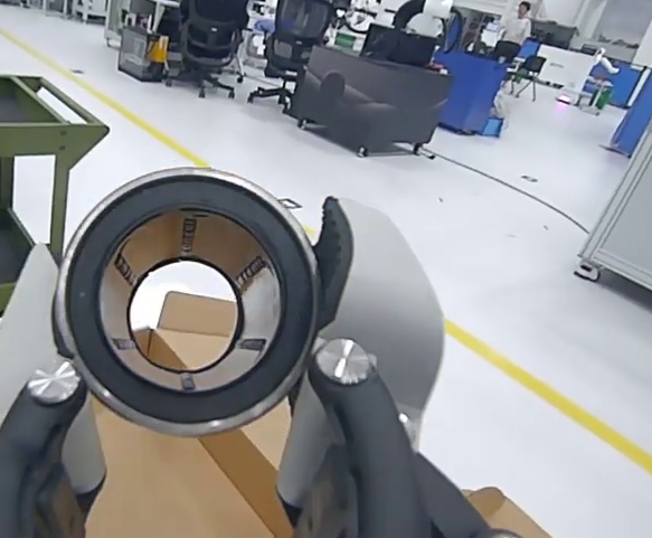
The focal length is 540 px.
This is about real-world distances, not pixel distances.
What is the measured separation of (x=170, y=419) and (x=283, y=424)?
494 mm

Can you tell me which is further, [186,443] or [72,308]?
[186,443]

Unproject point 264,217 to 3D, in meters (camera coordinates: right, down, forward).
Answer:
(-0.013, -0.010, 0.109)

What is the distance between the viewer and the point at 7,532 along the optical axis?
0.060 meters

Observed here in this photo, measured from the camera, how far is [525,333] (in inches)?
91.46

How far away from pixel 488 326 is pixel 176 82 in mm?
3628

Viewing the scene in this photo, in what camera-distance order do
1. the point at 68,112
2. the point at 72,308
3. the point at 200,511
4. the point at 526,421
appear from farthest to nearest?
the point at 68,112
the point at 526,421
the point at 200,511
the point at 72,308

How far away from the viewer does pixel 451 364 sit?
1963 millimetres

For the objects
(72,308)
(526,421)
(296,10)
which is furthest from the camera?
(296,10)

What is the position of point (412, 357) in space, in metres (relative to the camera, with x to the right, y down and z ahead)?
(0.014, 0.016, 0.102)

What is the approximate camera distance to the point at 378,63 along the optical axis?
385.1cm

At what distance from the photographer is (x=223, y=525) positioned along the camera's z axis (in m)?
0.508

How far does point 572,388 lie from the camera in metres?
2.070

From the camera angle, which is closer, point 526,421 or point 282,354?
point 282,354

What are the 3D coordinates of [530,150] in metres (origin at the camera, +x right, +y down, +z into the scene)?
(1.969, -1.166, 5.711)

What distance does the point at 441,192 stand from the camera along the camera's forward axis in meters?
3.723

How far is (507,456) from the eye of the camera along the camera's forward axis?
163.0 centimetres

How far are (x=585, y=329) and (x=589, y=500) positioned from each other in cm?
106.1

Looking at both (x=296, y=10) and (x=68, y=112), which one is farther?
(x=296, y=10)

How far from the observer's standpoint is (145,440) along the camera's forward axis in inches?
22.03

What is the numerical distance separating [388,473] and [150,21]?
16.118ft

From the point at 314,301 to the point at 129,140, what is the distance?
3219mm

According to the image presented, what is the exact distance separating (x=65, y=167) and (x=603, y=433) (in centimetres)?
181.1
